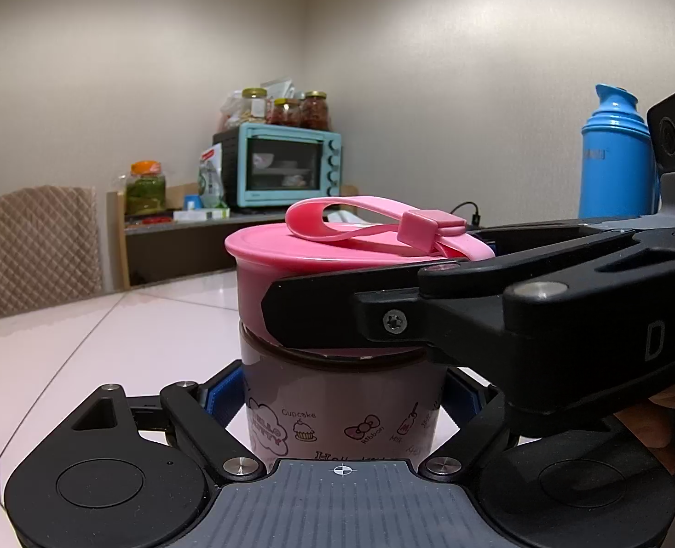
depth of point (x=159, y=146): 109.9 cm
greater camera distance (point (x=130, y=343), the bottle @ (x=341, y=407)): Point (x=130, y=343)
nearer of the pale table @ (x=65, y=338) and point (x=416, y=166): The pale table @ (x=65, y=338)
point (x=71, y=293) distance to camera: 85.5 cm
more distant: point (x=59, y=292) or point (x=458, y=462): Point (x=59, y=292)
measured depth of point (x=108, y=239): 100.2 cm
